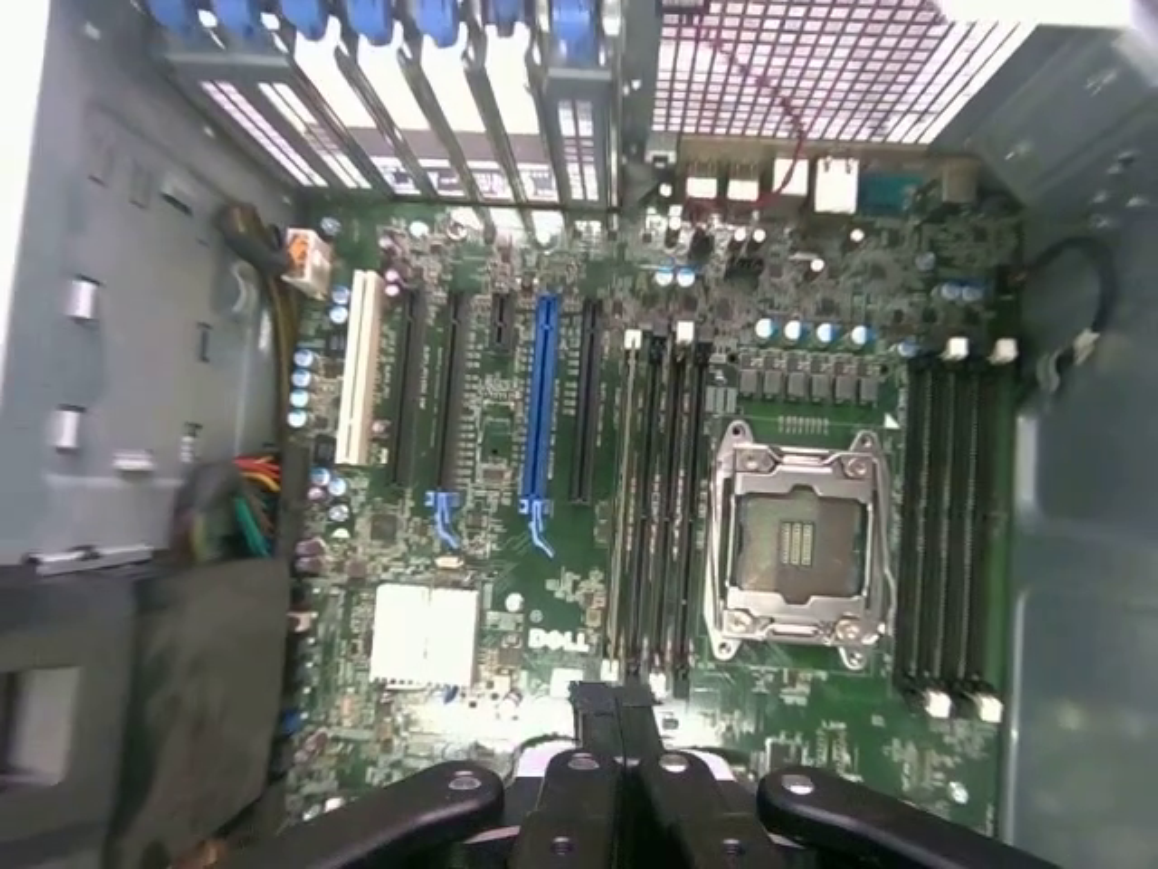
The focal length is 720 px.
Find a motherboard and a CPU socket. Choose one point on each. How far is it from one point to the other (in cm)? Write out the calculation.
Motherboard: pixel (684, 453), depth: about 31.4 cm
CPU socket: pixel (798, 520), depth: about 30.7 cm
Offset across the image: about 5.6 cm
Depth offset = 31.4 - 30.7 = 0.7 cm
Total distance = sqrt(offset across the image^2 + depth offset^2) = sqrt(5.6^2 + 0.7^2) = 5.6 cm
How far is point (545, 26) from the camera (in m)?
0.213
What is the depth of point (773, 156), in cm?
29.6
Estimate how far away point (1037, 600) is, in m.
0.286
